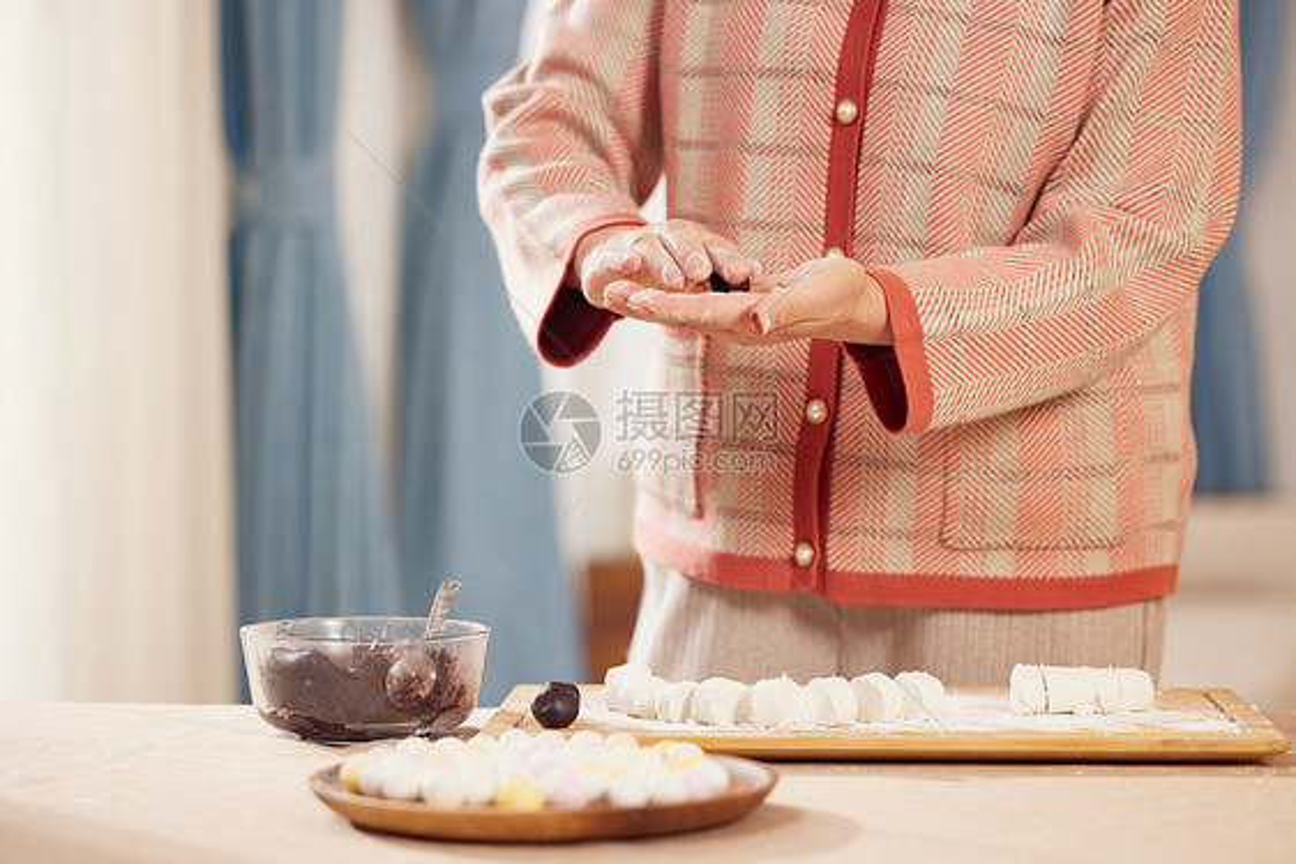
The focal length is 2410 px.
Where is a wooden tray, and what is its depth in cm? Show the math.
Pixel: (953, 740)
Endpoints: (490, 726), (1285, 740)
Size in the image = sqrt((1285 - 490)**2 + (740 - 726)**2) = 795 px
Actual size ~ 48.5 cm
Depth = focal length * actual size / size in the image = 2410 * 48.5 / 795 = 147.0 cm
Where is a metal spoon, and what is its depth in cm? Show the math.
Pixel: (418, 660)
Endpoints: (400, 706), (453, 579)
Size in the image = sqrt((453 - 400)**2 + (706 - 579)**2) = 138 px
Actual size ~ 8.5 cm
Depth = focal length * actual size / size in the image = 2410 * 8.5 / 138 = 148.4 cm
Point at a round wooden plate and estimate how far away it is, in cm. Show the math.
Pixel: (547, 821)
Endpoints: (326, 802), (769, 793)
Size in the image = sqrt((769 - 326)**2 + (802 - 793)**2) = 443 px
Actual size ~ 22.9 cm
Depth = focal length * actual size / size in the image = 2410 * 22.9 / 443 = 124.6 cm
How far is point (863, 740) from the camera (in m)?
1.47
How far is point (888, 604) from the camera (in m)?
1.75
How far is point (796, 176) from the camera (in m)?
1.78
